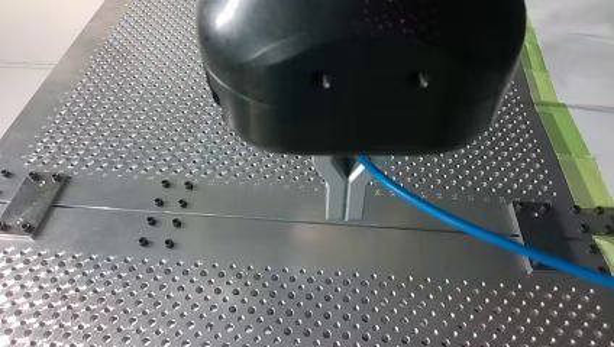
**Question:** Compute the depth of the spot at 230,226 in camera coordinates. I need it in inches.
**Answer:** Approximately 21 in.

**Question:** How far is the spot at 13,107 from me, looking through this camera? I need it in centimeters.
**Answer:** Approximately 67 cm.

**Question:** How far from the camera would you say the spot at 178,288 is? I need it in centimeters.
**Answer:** Approximately 48 cm.

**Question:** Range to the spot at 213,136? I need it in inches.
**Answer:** Approximately 25 in.

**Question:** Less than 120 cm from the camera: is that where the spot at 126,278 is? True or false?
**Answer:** True.

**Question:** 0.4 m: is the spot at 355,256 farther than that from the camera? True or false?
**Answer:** True.

